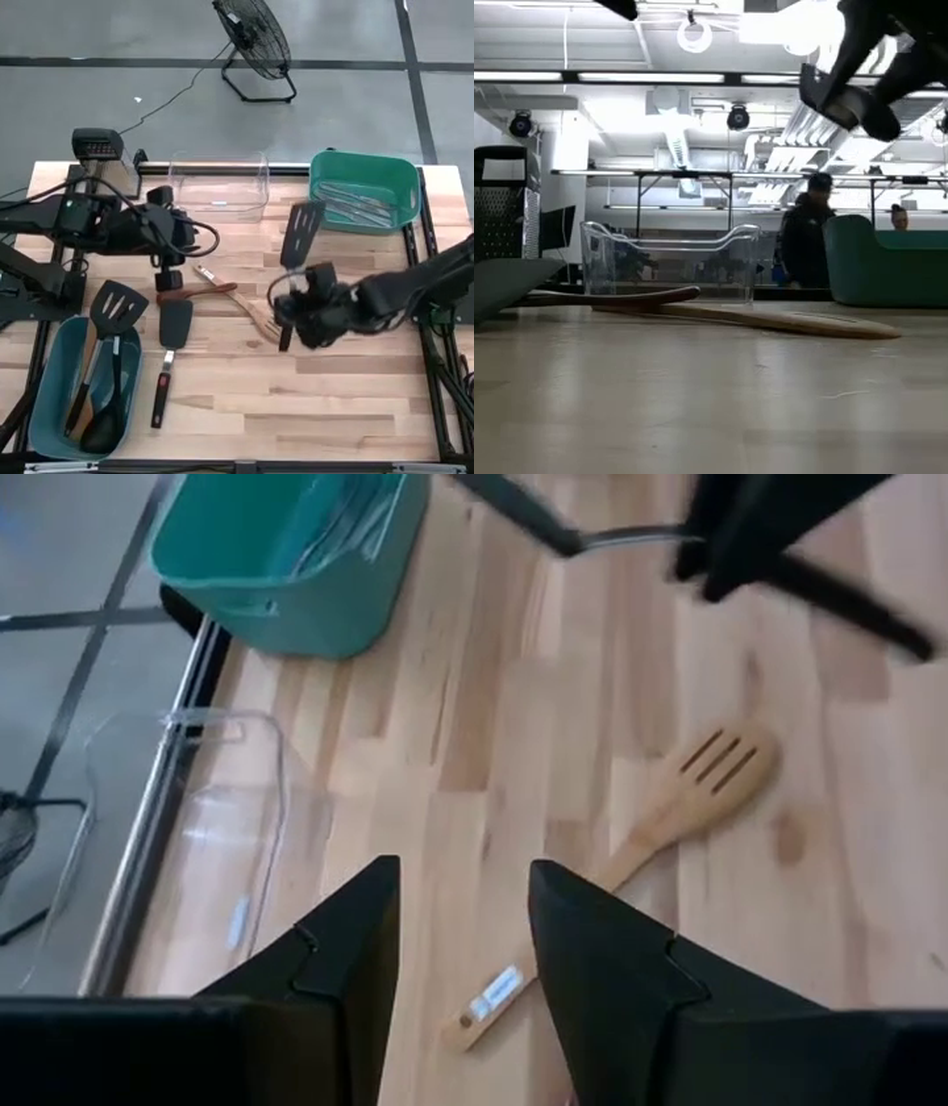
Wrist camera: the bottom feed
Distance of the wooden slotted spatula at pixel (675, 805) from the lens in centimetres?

Close to 38.3 cm.

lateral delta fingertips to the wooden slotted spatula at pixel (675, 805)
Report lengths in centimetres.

Should be 16.5 cm to the right.

